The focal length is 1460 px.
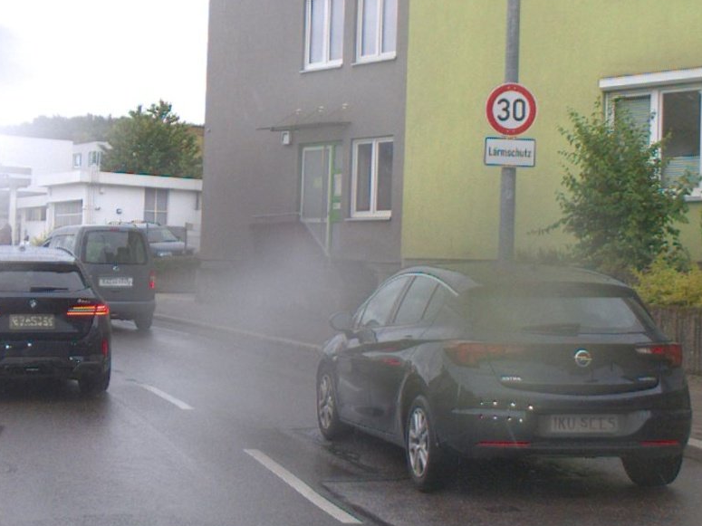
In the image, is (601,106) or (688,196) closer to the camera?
(688,196)

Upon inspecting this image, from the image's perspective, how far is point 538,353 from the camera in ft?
29.6

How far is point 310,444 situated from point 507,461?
124 inches

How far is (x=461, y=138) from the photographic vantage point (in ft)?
84.5

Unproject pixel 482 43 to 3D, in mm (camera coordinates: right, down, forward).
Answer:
(2243, -3597, 25489)

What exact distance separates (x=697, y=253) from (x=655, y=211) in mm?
1821

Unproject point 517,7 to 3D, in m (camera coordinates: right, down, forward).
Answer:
(2.77, -4.09, 24.91)

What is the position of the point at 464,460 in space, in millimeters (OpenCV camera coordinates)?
(676, 1139, 8977)

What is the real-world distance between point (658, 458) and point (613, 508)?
15.6 inches

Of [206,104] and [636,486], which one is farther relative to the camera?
[206,104]

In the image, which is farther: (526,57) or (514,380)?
(526,57)

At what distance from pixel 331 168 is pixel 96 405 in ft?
61.2

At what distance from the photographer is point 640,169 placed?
2059 centimetres

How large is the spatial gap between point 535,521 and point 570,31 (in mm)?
16274

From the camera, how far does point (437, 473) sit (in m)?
9.46

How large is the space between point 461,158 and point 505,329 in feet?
55.2

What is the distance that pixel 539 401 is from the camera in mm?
8961

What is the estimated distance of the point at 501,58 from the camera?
25136 mm

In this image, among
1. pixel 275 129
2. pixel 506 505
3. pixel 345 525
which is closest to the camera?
pixel 345 525

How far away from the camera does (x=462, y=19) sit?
84.7ft

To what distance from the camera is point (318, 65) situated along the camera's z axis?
33.1m

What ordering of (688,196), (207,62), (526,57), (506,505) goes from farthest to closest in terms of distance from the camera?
(207,62) > (526,57) > (688,196) > (506,505)

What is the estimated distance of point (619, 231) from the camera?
2089 centimetres
